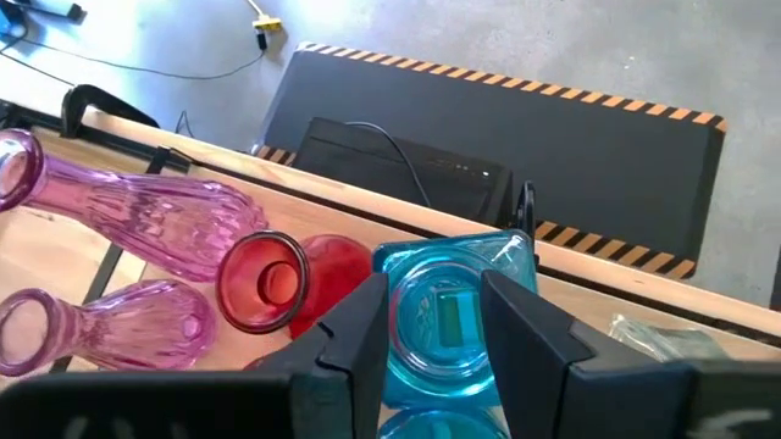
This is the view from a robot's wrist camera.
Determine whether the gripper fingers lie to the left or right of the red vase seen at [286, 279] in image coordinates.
right
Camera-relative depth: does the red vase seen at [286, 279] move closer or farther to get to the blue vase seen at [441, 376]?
closer
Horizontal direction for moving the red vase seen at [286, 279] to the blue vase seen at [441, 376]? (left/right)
right
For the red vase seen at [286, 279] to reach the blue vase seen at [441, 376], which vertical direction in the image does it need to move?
down
